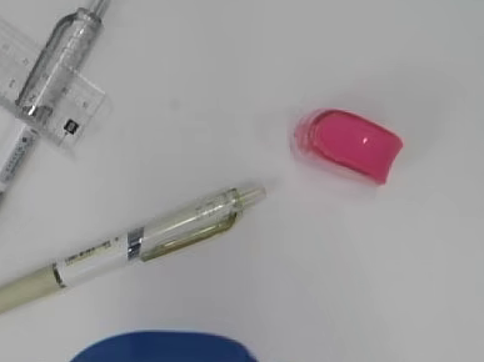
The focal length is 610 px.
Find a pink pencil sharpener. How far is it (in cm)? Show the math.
Pixel: (332, 136)
Edge pixels: (298, 125), (394, 159)
Size in pixels = sqrt((394 - 298)^2 + (159 - 125)^2) = 102 px
True size: about 4.0 cm
Depth = focal length * true size / size in pixels = 610 * 4.0 / 102 = 23.9 cm
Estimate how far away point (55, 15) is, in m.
0.264
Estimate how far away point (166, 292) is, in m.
0.272
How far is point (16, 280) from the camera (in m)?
0.273
